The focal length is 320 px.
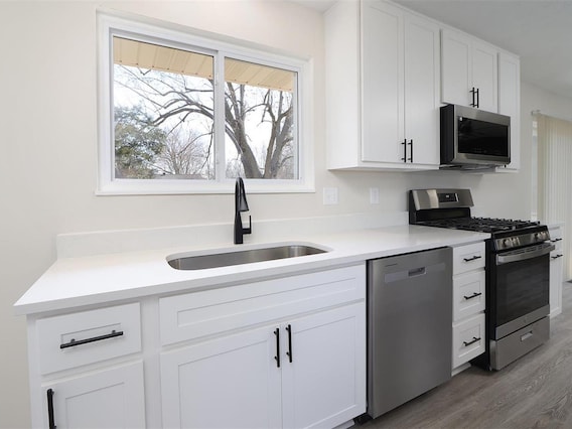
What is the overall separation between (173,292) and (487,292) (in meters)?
1.91

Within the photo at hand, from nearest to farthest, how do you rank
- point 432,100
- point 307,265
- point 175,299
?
point 175,299 → point 307,265 → point 432,100

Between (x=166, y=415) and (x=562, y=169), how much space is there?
5.16 meters

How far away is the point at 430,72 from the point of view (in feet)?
7.09

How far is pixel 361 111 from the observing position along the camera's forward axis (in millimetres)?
1912

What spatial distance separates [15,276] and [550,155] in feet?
17.0

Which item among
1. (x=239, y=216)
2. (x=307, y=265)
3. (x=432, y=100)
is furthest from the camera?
(x=432, y=100)

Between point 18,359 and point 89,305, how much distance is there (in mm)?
839

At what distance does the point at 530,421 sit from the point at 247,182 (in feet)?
6.54

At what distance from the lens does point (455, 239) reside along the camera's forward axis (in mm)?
1814

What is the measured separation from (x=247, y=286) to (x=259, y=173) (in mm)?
1017

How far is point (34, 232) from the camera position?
147cm

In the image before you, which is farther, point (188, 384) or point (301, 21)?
point (301, 21)

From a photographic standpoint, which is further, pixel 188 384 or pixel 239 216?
pixel 239 216

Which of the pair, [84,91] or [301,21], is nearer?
[84,91]

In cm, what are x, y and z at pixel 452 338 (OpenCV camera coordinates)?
(98, 73, 181)

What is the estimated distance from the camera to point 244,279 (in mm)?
1195

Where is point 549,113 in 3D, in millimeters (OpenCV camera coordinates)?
(3255, -1250, 3762)

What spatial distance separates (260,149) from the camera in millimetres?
2089

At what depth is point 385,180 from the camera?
8.04ft

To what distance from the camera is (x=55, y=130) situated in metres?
1.49

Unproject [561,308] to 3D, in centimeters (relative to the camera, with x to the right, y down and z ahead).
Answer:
(268, 91, 295)

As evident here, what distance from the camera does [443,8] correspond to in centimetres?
206
